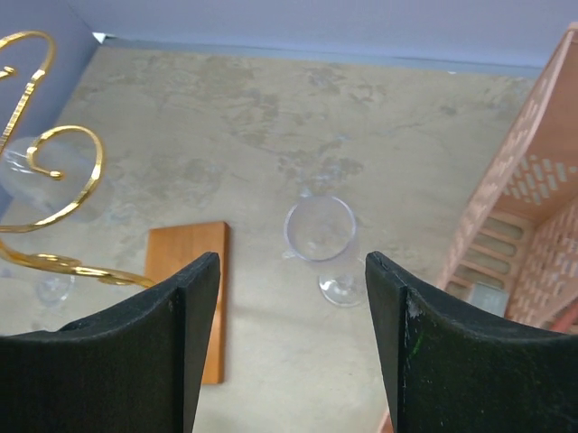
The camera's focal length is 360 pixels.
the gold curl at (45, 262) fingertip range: 0.25 m
